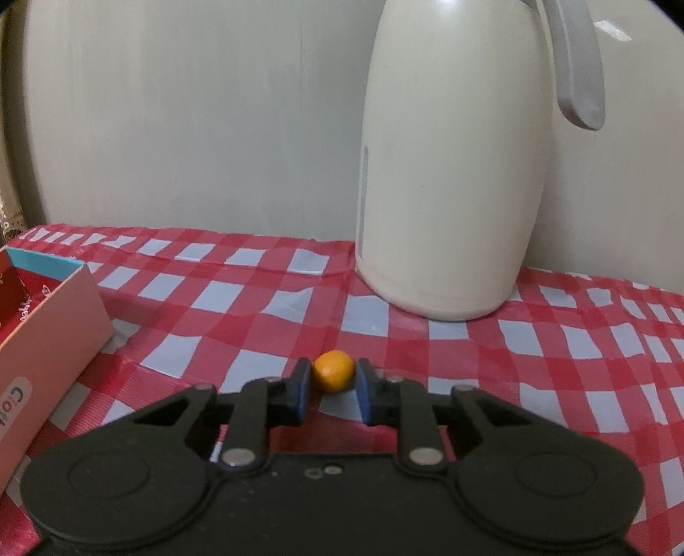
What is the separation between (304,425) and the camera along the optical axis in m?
0.143

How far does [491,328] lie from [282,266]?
0.551 ft

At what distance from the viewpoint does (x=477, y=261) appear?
0.178 meters

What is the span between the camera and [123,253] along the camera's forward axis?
0.922ft

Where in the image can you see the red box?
[47, 316]

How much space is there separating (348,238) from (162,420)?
29.6cm

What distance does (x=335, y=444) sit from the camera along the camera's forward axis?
135mm

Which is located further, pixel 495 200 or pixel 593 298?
pixel 593 298

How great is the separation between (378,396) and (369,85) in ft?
0.580

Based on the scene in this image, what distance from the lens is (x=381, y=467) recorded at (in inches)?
2.16

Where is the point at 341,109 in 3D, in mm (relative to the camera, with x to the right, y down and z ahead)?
(8, -174, 272)

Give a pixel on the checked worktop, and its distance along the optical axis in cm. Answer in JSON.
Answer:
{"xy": [470, 341], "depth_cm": 18.9}

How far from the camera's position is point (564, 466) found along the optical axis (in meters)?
0.044

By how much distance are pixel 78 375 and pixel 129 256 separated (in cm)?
16.2

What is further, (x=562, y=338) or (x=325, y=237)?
(x=325, y=237)

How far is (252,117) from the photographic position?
290mm

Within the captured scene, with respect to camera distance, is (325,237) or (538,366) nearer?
(538,366)

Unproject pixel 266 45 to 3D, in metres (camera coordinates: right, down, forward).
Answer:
(-0.066, -0.244, 0.243)

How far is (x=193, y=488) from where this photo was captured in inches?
1.76
